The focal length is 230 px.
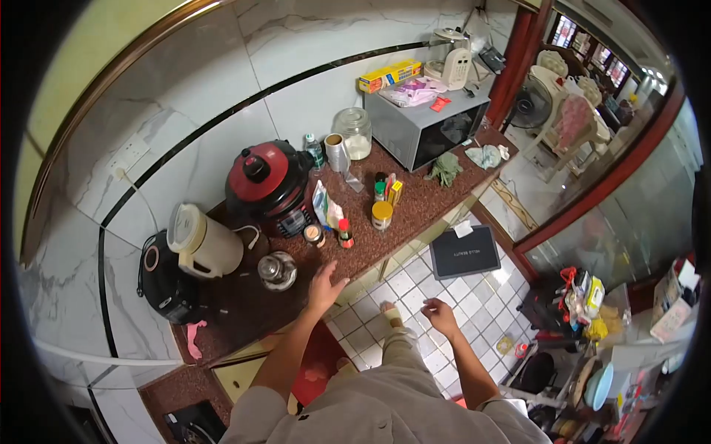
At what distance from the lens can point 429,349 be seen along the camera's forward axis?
126.3 centimetres

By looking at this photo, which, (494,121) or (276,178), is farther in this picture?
(494,121)

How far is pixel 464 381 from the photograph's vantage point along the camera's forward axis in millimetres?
400

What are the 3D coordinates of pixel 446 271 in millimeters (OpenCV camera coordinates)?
(584, 342, 1473)

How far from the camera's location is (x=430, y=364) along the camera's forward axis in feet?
3.98

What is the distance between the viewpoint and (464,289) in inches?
54.96

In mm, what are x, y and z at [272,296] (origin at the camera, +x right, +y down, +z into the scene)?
(-468, 389, 1092)

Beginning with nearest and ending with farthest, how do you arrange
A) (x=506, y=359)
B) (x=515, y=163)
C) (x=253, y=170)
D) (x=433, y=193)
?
1. (x=253, y=170)
2. (x=433, y=193)
3. (x=506, y=359)
4. (x=515, y=163)

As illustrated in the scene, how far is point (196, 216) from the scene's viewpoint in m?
0.54

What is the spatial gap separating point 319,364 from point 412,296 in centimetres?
73.8

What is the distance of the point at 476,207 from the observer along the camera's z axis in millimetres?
1606

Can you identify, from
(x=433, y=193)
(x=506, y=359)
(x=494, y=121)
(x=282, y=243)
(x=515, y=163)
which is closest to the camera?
(x=282, y=243)

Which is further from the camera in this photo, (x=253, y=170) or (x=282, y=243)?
(x=282, y=243)

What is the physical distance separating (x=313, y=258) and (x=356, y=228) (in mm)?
185

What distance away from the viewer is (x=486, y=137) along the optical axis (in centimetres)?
103.3

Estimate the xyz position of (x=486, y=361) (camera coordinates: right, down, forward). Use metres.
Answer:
(0.848, 0.945, 1.163)

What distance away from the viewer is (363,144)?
90.5cm

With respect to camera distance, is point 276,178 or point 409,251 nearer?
point 276,178

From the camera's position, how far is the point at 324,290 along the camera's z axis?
54.9 cm

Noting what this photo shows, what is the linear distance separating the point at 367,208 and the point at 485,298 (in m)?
1.16

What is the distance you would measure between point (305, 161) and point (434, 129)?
2.089ft

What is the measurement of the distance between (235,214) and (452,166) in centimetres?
85.2

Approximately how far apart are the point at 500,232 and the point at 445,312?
133.7 centimetres
